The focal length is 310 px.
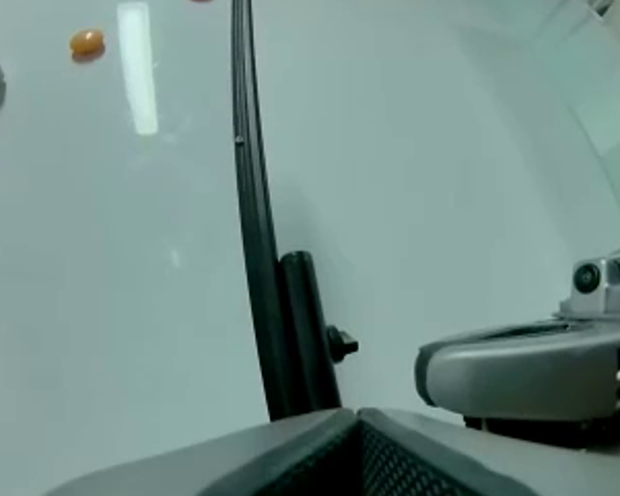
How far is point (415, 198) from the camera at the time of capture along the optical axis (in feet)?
2.183

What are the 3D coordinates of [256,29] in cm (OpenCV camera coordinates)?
(-16.7, -62.1, 78.8)

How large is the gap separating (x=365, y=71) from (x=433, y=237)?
0.508 m

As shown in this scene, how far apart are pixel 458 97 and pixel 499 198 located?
0.344 m

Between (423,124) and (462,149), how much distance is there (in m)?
0.124

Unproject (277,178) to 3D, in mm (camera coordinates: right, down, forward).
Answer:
(-69, -145, 636)

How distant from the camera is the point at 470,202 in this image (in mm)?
683

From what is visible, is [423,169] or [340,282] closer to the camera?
[340,282]

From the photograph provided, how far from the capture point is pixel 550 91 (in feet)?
2.973

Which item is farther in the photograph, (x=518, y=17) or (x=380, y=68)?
(x=380, y=68)

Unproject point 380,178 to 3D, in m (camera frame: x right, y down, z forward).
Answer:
(0.154, -0.158, 0.671)

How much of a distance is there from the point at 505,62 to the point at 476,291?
3.027ft

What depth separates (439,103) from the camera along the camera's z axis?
0.782m

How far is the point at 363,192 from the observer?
0.653 metres

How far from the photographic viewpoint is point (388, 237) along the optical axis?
2.052ft

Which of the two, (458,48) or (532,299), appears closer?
(532,299)

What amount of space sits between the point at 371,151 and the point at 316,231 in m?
0.247

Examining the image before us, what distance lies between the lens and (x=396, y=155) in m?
0.699

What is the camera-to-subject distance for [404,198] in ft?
2.171

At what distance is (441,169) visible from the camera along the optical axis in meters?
0.704

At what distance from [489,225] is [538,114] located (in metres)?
0.563
